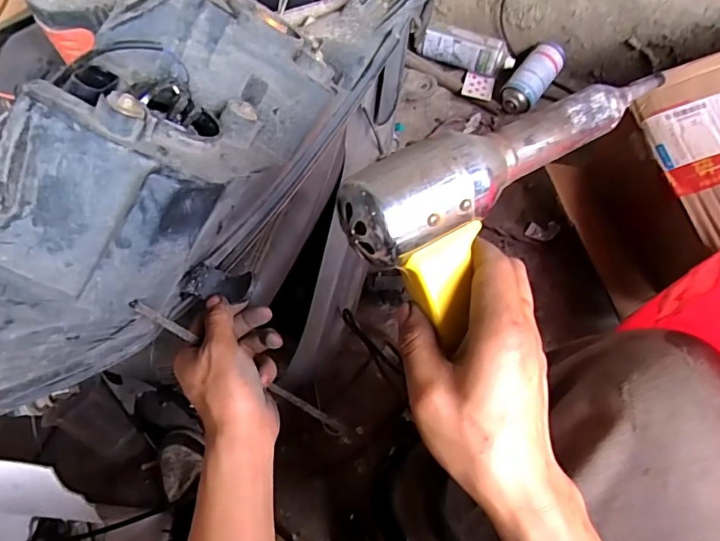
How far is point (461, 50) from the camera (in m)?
0.89
